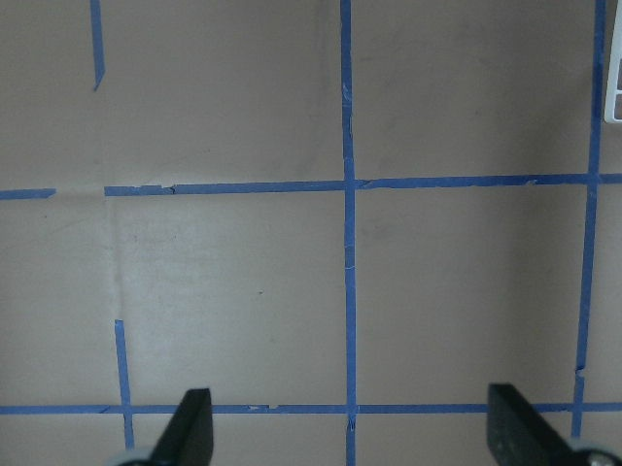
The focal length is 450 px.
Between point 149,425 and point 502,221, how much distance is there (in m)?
0.436

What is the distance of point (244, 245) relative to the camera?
0.466 metres

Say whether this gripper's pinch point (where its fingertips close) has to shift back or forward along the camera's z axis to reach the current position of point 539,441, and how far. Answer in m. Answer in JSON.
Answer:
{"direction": "back", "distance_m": 0.050}

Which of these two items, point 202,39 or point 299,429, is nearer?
point 202,39

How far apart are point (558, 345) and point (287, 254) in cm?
29.5

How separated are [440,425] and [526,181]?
271 millimetres

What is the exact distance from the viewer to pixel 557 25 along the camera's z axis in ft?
1.392

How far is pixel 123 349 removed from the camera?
48.7 cm

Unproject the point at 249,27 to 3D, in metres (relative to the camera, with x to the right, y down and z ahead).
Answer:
(-0.062, -0.199, 0.437)

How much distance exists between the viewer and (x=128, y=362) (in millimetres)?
489

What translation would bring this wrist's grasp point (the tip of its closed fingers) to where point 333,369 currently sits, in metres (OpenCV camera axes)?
(0.010, 0.087, 0.320)

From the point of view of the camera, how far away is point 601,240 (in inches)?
17.71

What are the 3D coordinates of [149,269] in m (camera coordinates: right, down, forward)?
(-0.172, 0.038, 0.474)

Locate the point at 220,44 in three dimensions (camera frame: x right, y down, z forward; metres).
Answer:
(-0.090, -0.184, 0.440)

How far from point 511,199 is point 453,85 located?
0.412 ft

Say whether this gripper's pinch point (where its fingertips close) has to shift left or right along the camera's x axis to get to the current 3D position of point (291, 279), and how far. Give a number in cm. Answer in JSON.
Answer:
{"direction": "left", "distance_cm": 3.5}

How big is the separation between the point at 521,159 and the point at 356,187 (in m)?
0.163

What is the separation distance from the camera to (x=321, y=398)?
1.591 ft

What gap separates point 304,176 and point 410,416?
0.279 metres

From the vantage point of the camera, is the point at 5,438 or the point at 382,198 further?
the point at 5,438

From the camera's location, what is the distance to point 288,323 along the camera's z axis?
0.475 meters

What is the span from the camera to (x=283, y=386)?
0.485 m

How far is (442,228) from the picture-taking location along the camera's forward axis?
455 mm

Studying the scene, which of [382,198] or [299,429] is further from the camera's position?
[299,429]

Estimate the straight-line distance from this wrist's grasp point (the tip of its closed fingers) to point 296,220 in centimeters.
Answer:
31.0
